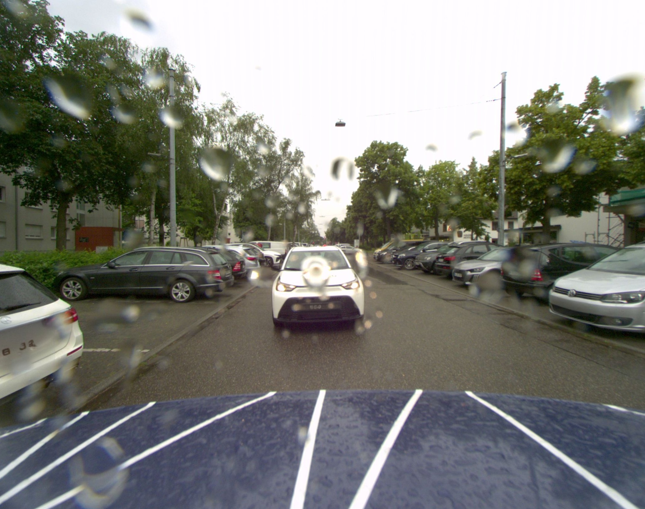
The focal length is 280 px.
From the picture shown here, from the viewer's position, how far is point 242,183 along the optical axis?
28.9 m

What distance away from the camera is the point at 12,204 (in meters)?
22.1

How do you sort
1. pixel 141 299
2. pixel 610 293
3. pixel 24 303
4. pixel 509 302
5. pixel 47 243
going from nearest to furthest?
pixel 24 303, pixel 610 293, pixel 141 299, pixel 509 302, pixel 47 243

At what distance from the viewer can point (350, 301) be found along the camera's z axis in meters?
5.02

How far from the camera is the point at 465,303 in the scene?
8427mm

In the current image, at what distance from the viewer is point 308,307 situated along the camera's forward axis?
4.85 metres

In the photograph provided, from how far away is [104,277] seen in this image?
289 inches

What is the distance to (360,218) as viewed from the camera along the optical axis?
171 feet

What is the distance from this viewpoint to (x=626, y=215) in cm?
1899

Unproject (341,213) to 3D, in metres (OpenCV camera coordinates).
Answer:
(4.67, -9.99, 69.47)

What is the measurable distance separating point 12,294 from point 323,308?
374 cm

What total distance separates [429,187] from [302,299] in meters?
33.4

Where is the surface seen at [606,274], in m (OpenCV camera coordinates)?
(5.92, 0.42, 5.94)

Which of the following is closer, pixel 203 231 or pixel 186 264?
pixel 186 264

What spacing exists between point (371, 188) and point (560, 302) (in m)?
28.4

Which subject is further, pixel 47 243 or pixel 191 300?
pixel 47 243

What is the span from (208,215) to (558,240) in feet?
128

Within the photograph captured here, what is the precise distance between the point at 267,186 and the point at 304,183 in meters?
11.6

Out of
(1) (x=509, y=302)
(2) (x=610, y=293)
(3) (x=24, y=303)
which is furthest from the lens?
(1) (x=509, y=302)

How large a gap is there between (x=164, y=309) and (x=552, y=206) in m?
22.2

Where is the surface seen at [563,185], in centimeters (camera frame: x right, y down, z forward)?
(1304, -375, 1526)

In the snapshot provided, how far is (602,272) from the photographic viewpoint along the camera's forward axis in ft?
19.2

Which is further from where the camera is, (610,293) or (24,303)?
(610,293)
